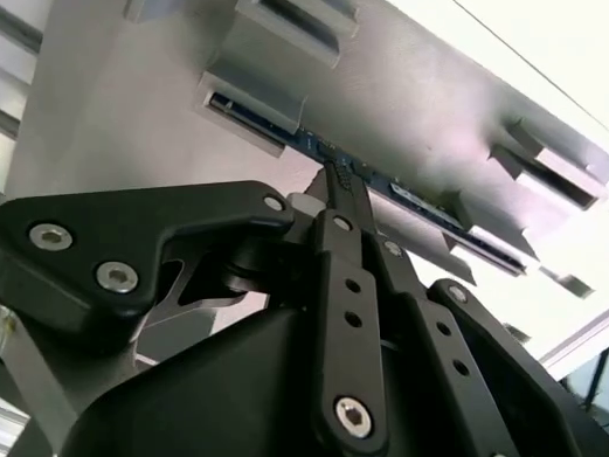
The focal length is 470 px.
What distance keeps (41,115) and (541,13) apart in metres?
0.191

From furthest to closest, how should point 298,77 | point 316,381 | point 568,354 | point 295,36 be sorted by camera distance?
point 568,354, point 298,77, point 295,36, point 316,381

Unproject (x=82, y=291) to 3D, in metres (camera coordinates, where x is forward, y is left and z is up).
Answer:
(0.070, 0.034, -0.010)

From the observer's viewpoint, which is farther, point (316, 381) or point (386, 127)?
point (386, 127)

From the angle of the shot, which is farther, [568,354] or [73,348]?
[568,354]

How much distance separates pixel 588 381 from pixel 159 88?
4.672ft

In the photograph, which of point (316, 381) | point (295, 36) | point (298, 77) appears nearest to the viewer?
point (316, 381)

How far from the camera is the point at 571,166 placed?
0.515 feet

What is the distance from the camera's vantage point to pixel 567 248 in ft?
0.691

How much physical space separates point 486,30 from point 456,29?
0.43 inches

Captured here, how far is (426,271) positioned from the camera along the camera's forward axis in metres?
0.200

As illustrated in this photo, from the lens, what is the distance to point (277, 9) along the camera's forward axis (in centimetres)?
13.8

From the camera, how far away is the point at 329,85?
0.170 m

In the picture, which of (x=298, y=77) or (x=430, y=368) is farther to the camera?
(x=298, y=77)

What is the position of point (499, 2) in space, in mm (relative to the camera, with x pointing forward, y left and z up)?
(158, -68, 78)

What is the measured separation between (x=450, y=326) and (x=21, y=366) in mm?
81

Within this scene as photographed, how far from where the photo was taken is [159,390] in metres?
0.064

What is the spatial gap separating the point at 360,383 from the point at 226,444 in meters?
0.022

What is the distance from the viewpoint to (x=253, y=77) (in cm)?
16.6

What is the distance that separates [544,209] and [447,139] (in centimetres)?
5.5

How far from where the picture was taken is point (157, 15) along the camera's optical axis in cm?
14.0

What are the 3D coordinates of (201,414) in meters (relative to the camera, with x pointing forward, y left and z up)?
(0.064, 0.014, -0.026)

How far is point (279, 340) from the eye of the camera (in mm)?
83
